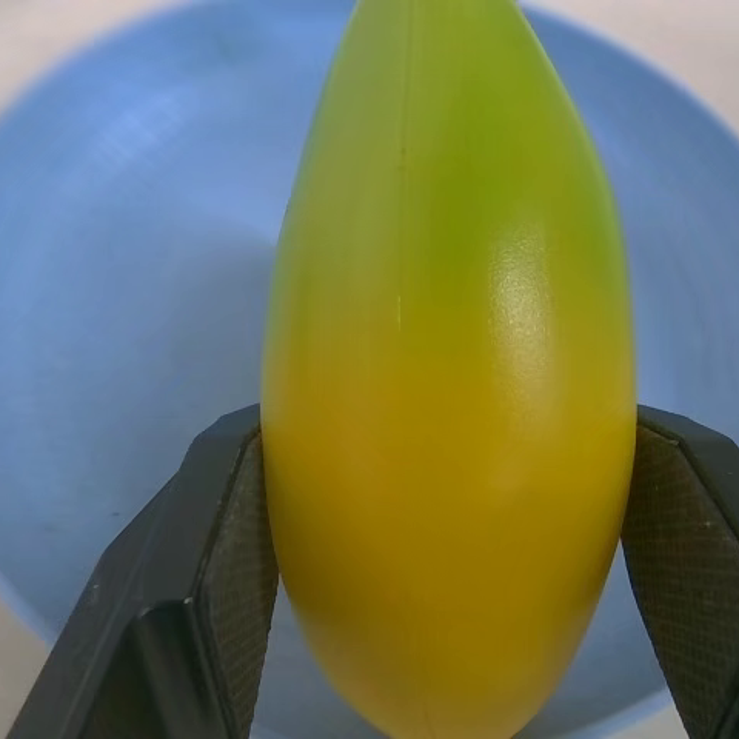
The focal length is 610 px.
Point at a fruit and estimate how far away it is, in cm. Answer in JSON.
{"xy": [448, 385], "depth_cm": 6.7}
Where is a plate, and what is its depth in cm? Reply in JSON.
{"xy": [90, 296], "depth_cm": 14.2}
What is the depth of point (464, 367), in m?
0.07
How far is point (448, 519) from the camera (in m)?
0.07
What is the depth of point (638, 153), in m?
0.17
